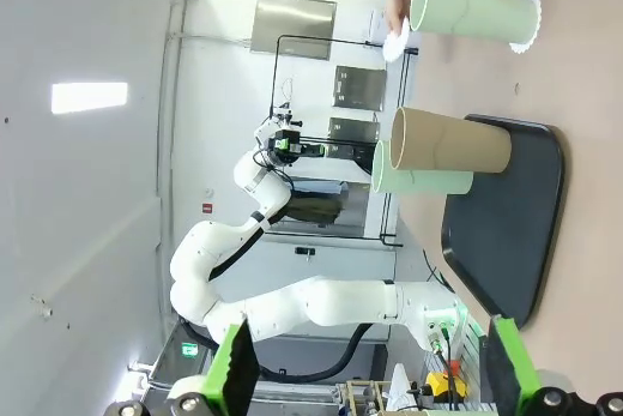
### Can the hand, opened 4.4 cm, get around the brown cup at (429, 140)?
No

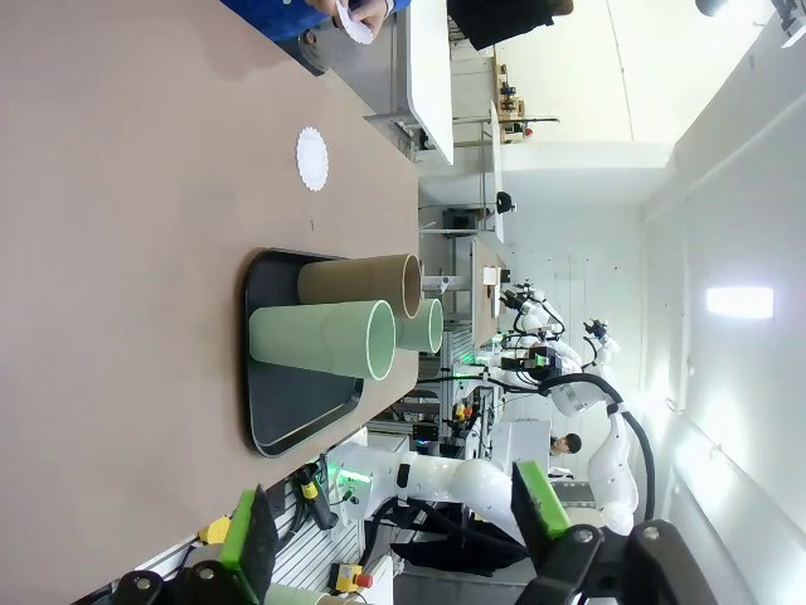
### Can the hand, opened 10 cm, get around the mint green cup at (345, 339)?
Yes

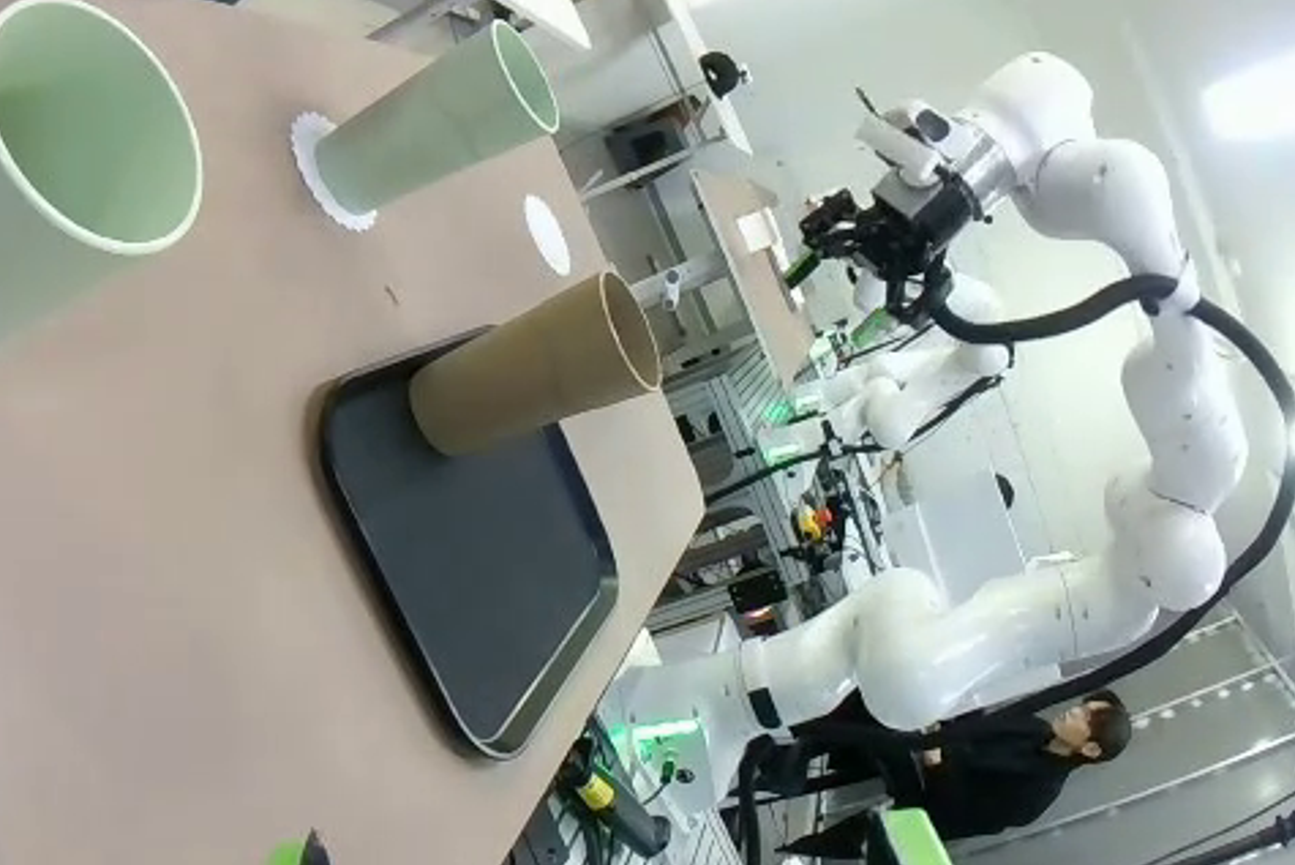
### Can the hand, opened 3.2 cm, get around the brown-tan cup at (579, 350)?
No

